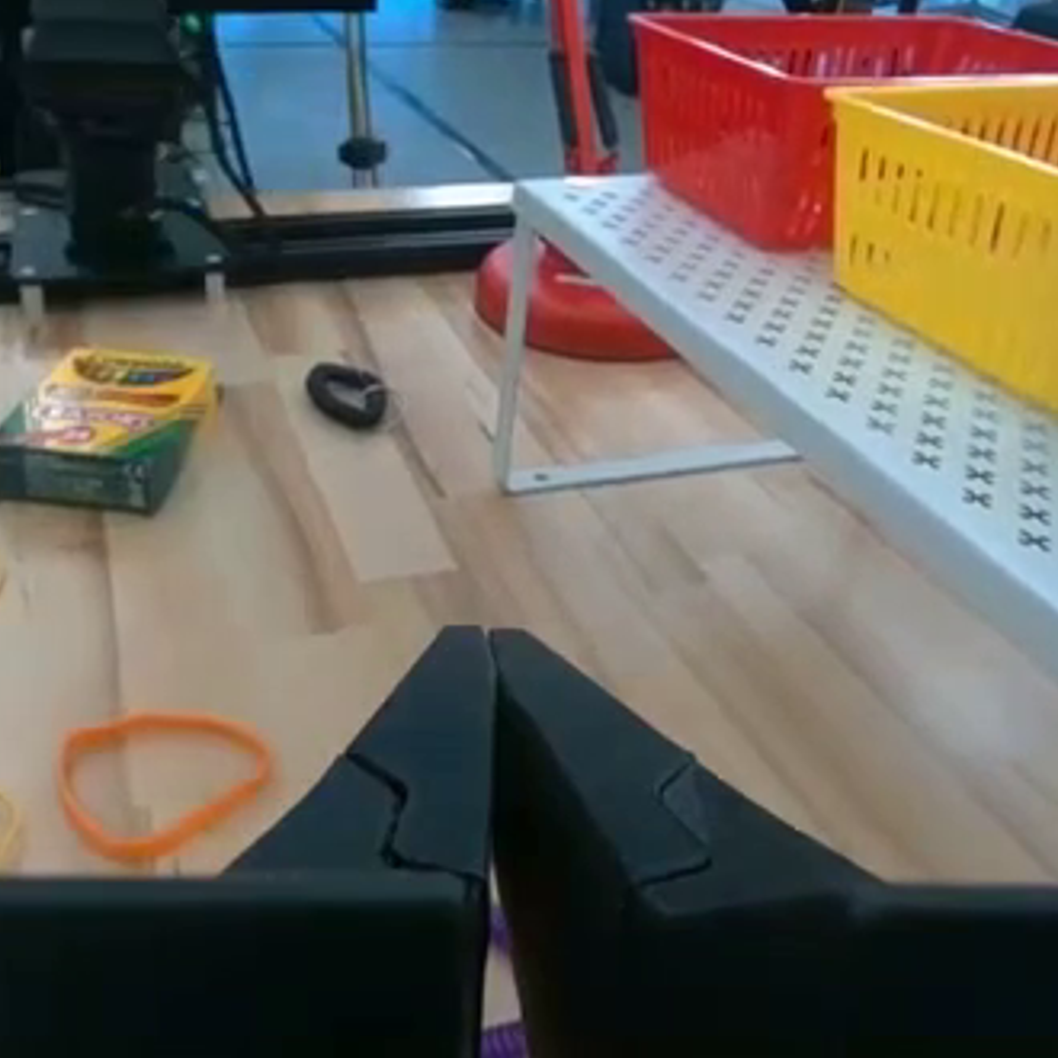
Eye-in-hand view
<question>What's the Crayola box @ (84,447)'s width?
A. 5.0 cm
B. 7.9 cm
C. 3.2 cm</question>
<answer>B</answer>
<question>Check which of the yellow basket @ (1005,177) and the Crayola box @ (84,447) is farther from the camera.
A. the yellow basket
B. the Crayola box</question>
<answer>B</answer>
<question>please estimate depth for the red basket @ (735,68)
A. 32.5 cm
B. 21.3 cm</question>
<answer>A</answer>
